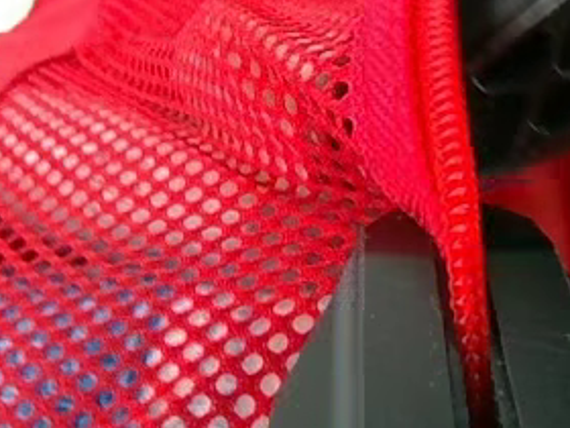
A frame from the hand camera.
* **pixel (176, 5) observed depth:** 180 millimetres
* **real distance pixel (45, 386) to pixel (558, 412):** 78 millimetres
* **which nearer pixel (45, 386) vs pixel (550, 300):** pixel (550, 300)
* **farther from lens, pixel (558, 412) or pixel (336, 78):** pixel (336, 78)
* **pixel (96, 400) observed depth:** 111 millimetres
* **camera depth of pixel (39, 296):** 128 millimetres
